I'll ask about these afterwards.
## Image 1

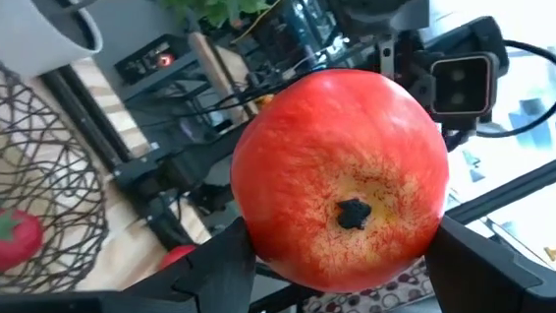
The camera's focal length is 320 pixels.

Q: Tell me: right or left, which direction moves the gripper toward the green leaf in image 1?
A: left
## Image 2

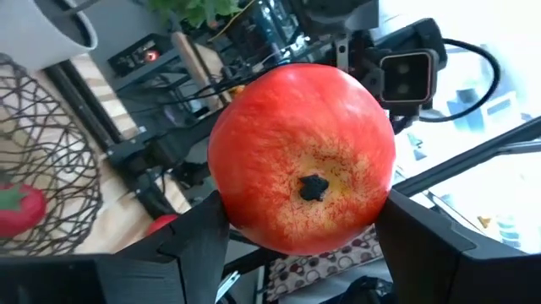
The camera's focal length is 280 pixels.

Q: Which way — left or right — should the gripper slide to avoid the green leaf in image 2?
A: right
